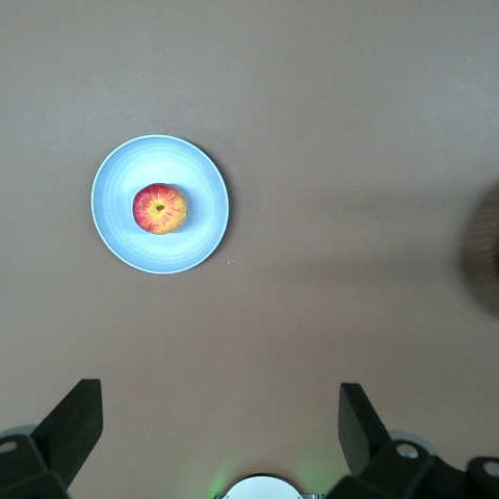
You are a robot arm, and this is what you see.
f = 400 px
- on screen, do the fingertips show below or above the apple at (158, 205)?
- below
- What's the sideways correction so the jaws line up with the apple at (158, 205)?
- 0.106 metres to the left
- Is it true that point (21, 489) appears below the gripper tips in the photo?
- yes
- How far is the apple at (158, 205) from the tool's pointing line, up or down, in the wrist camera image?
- 0.094 metres up
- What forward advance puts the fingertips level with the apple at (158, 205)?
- 0.376 metres
